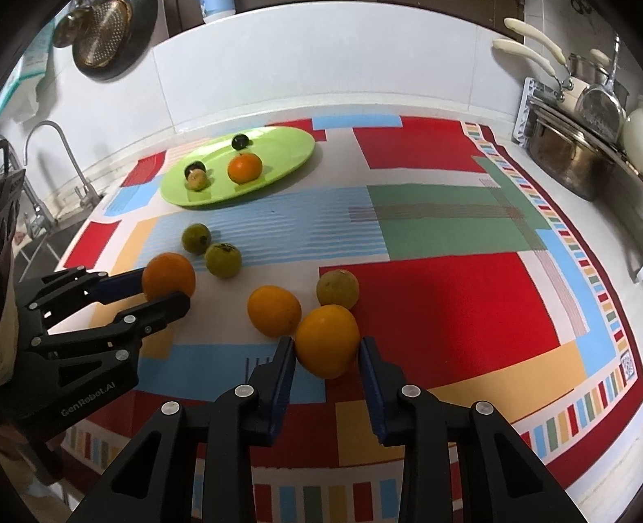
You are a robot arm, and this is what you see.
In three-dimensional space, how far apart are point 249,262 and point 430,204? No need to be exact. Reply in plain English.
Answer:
Looks like 18 cm.
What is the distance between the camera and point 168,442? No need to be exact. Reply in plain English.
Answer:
The depth is 5 cm.
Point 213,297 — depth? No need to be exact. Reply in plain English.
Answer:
18 cm, roughly.
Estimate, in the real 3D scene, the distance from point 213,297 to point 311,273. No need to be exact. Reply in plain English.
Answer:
It comes to 8 cm.
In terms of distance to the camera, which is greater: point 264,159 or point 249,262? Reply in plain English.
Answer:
Point 264,159 is the more distant one.
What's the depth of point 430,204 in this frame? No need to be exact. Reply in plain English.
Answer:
About 23 cm from the camera.
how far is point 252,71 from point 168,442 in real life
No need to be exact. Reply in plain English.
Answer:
Estimated: 48 cm.
